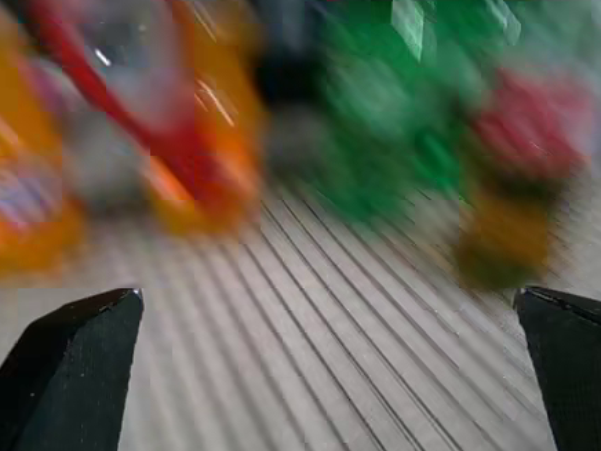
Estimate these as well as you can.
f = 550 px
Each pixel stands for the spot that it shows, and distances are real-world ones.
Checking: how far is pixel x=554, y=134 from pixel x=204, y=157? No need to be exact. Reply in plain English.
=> About 6 inches apart.
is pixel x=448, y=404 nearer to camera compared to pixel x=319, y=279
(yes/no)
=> yes
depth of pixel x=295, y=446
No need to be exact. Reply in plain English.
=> About 8 inches.
